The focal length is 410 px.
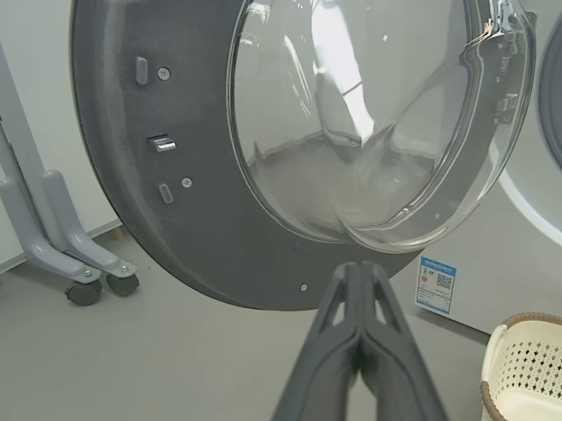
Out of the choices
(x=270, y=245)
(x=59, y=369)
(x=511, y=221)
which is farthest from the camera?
(x=59, y=369)

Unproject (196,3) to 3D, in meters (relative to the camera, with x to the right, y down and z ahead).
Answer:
(-0.053, -0.133, 0.280)

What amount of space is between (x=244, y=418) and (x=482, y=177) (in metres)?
0.507

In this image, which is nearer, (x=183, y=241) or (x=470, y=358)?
(x=183, y=241)

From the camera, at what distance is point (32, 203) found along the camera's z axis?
944mm

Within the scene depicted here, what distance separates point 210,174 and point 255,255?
9.0 cm

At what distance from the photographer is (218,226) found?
14.03 inches

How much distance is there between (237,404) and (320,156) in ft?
1.608

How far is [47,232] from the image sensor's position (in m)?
0.968

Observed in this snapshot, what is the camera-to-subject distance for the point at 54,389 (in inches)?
29.89

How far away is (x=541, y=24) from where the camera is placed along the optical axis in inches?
17.73

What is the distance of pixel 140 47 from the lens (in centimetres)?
28.0

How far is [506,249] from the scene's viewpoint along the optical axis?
0.589m

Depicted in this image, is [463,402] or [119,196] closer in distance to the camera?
[119,196]

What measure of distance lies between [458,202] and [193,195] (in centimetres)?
25.0

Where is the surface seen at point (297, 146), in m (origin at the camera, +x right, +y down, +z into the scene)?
(0.014, -0.051, 0.339)

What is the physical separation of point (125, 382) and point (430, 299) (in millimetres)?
556

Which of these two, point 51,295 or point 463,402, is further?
point 51,295

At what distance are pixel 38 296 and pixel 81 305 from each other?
0.127m

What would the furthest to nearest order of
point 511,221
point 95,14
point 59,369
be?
point 59,369 > point 511,221 > point 95,14

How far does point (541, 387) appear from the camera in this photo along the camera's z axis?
57.6cm

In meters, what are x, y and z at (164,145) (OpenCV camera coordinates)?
(-0.080, -0.046, 0.313)

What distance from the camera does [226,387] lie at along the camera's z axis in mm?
707
